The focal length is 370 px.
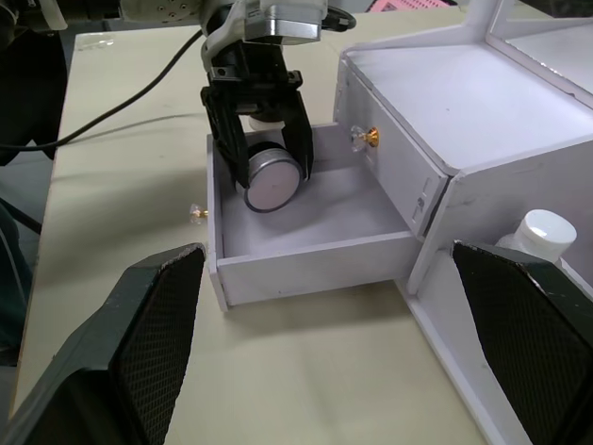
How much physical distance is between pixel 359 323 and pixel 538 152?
15.1cm

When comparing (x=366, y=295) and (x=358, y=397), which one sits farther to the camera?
(x=366, y=295)

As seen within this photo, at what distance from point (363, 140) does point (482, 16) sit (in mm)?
158

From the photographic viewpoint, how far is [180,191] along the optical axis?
1.127ft

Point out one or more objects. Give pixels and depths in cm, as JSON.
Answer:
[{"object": "drawer floor", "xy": [325, 219], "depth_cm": 30.6}]

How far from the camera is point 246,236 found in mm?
295

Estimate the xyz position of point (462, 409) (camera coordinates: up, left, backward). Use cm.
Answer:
(-11.3, -10.1, -22.2)

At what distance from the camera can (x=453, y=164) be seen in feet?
0.63

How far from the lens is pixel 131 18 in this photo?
271 mm

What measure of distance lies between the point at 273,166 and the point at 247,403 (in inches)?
6.27

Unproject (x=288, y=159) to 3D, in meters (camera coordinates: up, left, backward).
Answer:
(0.047, 0.005, -0.280)

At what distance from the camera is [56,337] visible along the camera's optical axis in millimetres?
246

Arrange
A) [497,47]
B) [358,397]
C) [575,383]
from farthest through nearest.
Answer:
[497,47]
[358,397]
[575,383]

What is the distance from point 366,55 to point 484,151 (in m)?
0.13

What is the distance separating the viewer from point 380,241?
0.24 m

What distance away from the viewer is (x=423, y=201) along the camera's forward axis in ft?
0.70

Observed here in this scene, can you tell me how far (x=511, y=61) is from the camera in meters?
0.28

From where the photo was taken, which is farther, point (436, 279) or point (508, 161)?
point (436, 279)
